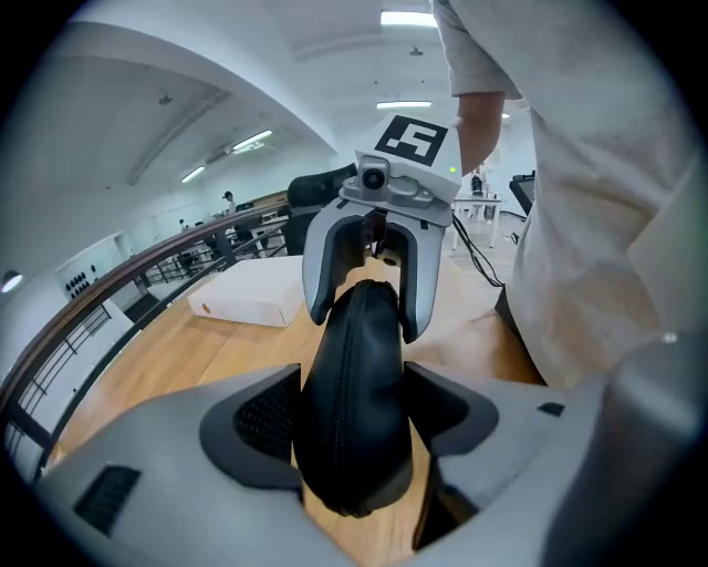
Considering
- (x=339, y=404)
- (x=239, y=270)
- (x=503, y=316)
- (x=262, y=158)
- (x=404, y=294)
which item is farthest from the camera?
(x=262, y=158)

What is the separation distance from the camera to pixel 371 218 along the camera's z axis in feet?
0.45

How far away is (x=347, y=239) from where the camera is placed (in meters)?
0.15

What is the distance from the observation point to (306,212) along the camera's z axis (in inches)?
29.56

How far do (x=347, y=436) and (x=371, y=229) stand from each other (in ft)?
0.48

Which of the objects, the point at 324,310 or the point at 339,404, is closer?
the point at 339,404

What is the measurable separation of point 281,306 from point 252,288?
0.10 meters

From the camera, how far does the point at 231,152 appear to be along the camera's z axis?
10.439ft

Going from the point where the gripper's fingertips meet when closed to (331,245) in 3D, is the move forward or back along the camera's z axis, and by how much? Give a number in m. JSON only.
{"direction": "forward", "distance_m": 0.020}

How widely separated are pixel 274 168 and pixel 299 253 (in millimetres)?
4689

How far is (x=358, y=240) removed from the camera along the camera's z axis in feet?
0.49

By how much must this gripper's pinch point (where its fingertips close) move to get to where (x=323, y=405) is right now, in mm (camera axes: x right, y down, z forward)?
(-24, 13, -32)

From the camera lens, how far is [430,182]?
0.12 m

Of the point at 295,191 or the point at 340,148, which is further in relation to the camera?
the point at 340,148

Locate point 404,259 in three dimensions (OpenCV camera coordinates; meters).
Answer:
(0.039, -0.018, 0.124)

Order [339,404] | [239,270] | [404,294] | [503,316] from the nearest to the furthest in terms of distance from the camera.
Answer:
[339,404] < [404,294] < [503,316] < [239,270]

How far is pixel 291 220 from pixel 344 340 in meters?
0.82

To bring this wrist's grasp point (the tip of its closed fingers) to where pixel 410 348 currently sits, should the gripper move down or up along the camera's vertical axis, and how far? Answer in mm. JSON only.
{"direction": "down", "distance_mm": 44}

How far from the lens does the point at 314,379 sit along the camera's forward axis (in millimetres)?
95

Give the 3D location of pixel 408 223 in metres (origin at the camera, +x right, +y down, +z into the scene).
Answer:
(0.045, -0.048, 0.127)

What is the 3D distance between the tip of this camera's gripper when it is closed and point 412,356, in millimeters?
144

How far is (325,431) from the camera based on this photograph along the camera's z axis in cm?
7.0

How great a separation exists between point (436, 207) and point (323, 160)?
498.9cm

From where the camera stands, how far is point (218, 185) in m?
3.75

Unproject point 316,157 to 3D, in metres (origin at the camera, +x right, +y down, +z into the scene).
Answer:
(-0.959, -3.335, 3.798)

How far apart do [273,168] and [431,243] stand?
536.6cm

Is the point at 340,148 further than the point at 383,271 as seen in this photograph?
Yes
